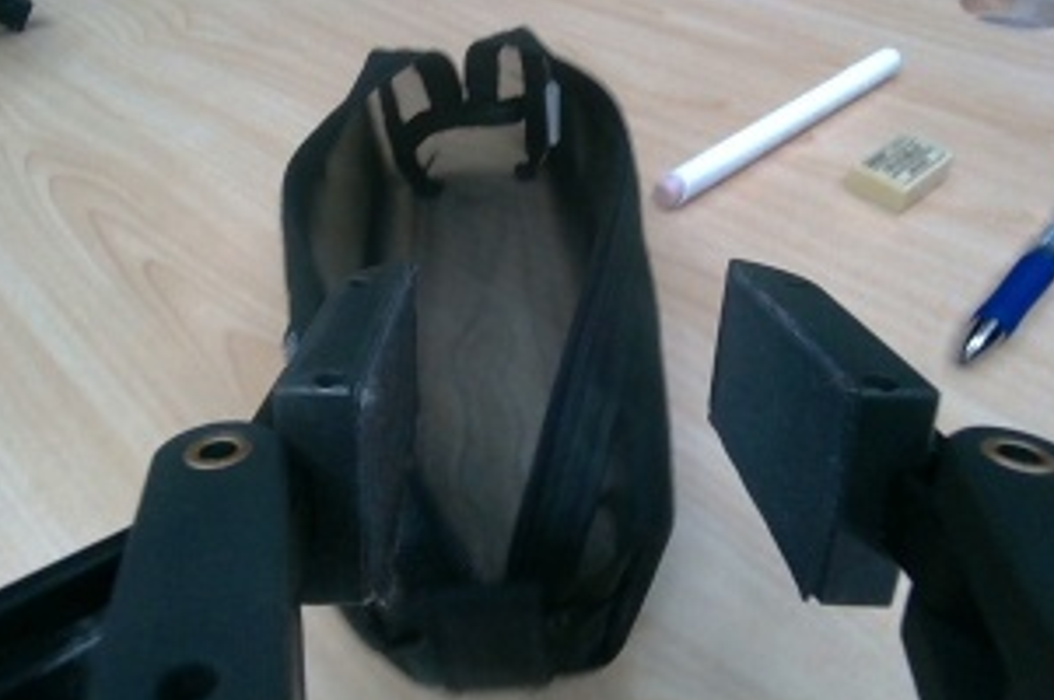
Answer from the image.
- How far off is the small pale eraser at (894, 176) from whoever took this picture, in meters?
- About 0.28 m
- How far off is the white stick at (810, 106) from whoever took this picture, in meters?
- About 0.32 m
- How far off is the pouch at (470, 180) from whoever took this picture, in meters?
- About 0.31 m
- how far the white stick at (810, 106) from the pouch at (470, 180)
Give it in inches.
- About 6 in
